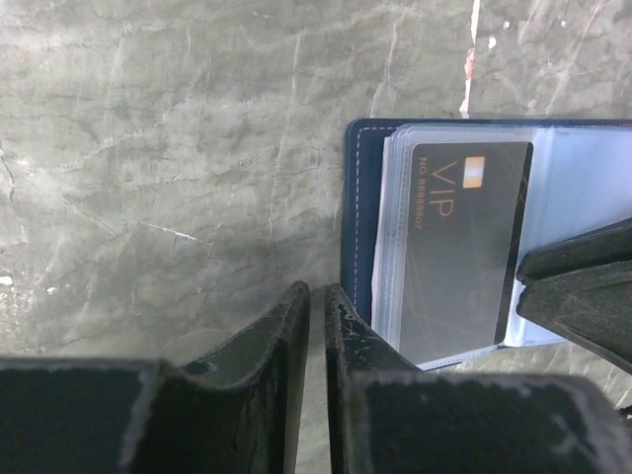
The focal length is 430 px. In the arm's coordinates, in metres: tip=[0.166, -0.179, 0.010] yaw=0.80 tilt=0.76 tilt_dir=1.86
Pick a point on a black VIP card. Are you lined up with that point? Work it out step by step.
Black VIP card: pixel (469, 177)
Going straight down, the gripper lands at: (311, 285)
Gap right in the picture ≈ 0.054 m
Gap up in the picture ≈ 0.039 m
Picture right, in the arm's axes = (cos(yaw), sin(yaw)) = (cos(0.80), sin(0.80)) = (0.697, 0.717)
Picture up, in the arm's axes = (-sin(yaw), cos(yaw)) = (-0.717, 0.697)
Move = gap right × picture right + gap up × picture up = 0.054 × (0.697, 0.717) + 0.039 × (-0.717, 0.697) = (0.010, 0.066) m
Goal = tip + move = (0.166, -0.179) + (0.010, 0.066) = (0.176, -0.113) m
Length of the move = √(0.010² + 0.066²) = 0.067 m
Lined up (within 0.02 m)? 0.067 ≥ 0.02, so no
